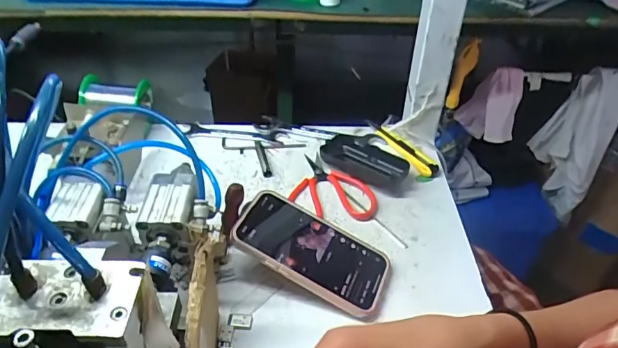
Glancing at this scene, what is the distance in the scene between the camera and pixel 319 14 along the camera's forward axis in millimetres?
640

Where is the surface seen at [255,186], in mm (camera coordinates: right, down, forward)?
(-66, 15, 560)

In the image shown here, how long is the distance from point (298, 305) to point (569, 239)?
3.120ft

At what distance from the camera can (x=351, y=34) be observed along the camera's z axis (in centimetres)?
64.8

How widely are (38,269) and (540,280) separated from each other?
1.31 meters

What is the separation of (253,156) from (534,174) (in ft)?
2.50

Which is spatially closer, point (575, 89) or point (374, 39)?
point (374, 39)

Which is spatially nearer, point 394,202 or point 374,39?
point 394,202

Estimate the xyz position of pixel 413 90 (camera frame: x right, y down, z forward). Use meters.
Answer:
(0.132, -0.107, 0.584)

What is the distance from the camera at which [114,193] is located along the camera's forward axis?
0.40m

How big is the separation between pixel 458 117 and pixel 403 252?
0.55 meters

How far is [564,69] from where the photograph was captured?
0.88 meters

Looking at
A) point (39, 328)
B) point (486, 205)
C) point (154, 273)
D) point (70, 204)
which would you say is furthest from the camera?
point (486, 205)

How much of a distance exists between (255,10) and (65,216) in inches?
13.96

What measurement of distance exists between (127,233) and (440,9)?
1.330 feet

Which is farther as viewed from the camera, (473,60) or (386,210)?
(473,60)

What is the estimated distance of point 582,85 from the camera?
880 mm

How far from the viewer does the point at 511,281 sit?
59.4cm

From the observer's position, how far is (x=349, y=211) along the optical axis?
1.725 ft

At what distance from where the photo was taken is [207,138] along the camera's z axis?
0.62 metres

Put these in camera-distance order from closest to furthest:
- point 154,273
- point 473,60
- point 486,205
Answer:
1. point 154,273
2. point 473,60
3. point 486,205

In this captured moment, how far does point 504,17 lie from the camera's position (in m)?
0.63

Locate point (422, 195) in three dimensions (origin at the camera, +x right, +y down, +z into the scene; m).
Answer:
(0.135, 0.026, 0.549)
